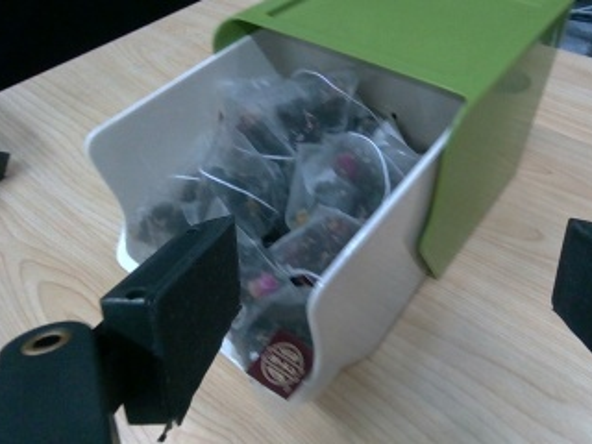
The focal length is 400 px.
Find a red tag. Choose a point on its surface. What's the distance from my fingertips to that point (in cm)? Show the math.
Where the fingertips would meet: at (388, 245), depth: about 11.2 cm
Red tag: at (282, 365), depth: about 14.8 cm
Forward = object depth - fingertip depth = 14.8 - 11.2 = 3.6 cm
Right of the fingertips: about -3.6 cm
Down from the fingertips: about 4.6 cm
Distance = sqrt(forward^2 + right^2 + down^2) = sqrt(3.6^2 + (-3.6)^2 + 4.6^2) = 6.9 cm
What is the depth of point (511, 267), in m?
0.253
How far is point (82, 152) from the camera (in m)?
0.349
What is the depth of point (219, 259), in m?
0.083
